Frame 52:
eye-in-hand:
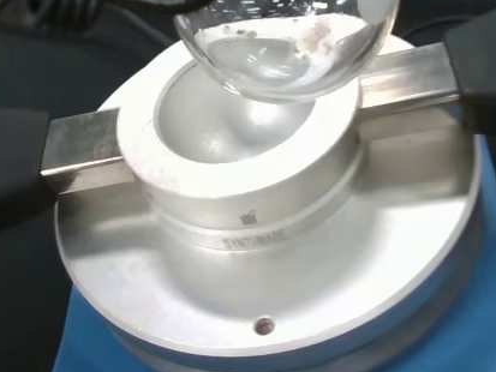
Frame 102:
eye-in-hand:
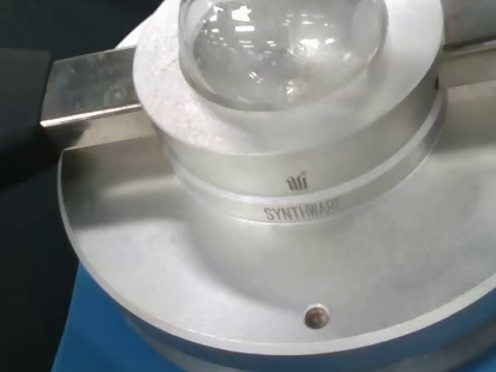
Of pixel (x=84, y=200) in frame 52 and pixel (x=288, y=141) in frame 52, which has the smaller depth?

pixel (x=288, y=141) in frame 52

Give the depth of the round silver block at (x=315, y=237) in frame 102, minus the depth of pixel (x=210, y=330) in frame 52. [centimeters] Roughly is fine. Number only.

-3

